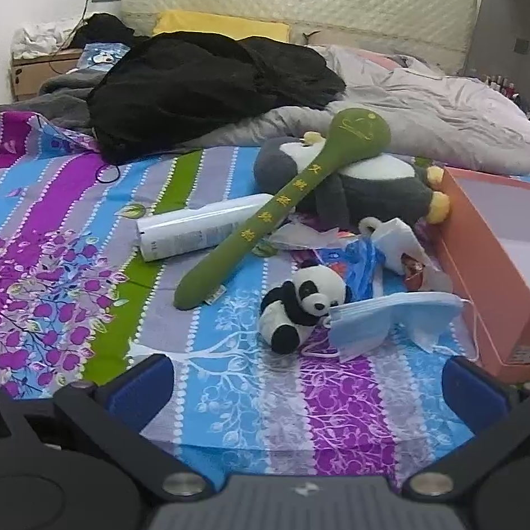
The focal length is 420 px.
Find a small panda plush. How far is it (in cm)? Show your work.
Position in the image: (292, 307)
Opposite edges: (263, 339), (335, 272)
Size in pixels = sqrt((335 - 263)**2 + (339 - 272)**2) = 98 px
Real size ~ 10.2 cm
Depth = focal length * real size / size in pixels = 420 * 10.2 / 98 = 43.7 cm
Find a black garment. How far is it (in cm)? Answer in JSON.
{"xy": [176, 87], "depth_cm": 72.8}
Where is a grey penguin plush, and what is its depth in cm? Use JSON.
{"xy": [386, 188], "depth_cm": 60.7}
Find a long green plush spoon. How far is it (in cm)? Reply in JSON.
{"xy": [358, 132], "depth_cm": 64.1}
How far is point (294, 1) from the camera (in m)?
1.793
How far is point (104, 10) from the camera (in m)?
1.717
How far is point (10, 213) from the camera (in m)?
0.572
